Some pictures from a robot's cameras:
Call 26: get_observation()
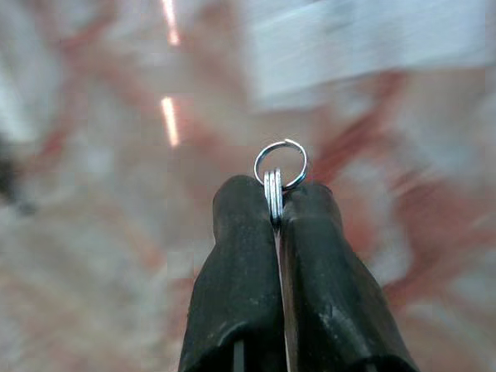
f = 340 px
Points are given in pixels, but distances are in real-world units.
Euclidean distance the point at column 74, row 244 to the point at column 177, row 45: 21.8 centimetres.
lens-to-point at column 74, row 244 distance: 30.8 centimetres.
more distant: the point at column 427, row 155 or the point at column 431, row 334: The point at column 431, row 334.
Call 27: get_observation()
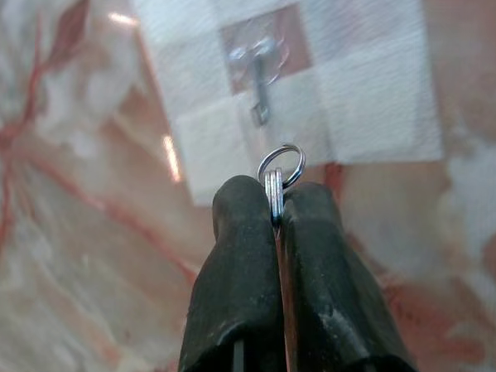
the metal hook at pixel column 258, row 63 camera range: 12.4 centimetres.
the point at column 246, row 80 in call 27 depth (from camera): 12.8 centimetres.
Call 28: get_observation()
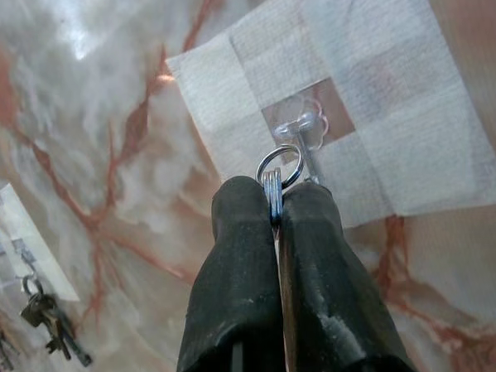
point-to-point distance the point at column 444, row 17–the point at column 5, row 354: 62.1 centimetres.
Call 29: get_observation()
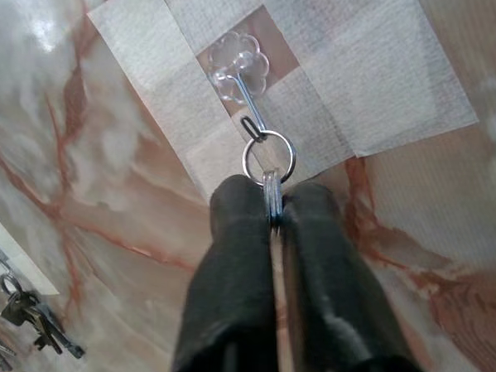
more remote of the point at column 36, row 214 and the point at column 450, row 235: The point at column 36, row 214.
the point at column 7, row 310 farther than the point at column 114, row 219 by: 12.0 centimetres.
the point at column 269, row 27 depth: 10.3 centimetres.
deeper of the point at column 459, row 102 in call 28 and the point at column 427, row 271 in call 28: The point at column 427, row 271 in call 28.
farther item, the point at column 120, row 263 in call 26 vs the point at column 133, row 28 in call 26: The point at column 120, row 263 in call 26.
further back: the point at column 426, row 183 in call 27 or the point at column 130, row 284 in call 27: The point at column 130, row 284 in call 27.
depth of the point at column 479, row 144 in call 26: 14.6 centimetres.
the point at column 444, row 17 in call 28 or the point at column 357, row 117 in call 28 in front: The point at column 444, row 17 in call 28.
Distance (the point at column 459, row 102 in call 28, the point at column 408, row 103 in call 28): 1.4 centimetres.
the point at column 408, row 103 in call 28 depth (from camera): 10.9 centimetres.
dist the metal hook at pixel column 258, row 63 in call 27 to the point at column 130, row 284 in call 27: 15.2 centimetres.
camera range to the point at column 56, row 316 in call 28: 32.5 centimetres.
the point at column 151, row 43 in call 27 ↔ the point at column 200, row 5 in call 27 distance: 2.7 centimetres.
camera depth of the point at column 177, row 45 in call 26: 18.3 centimetres.
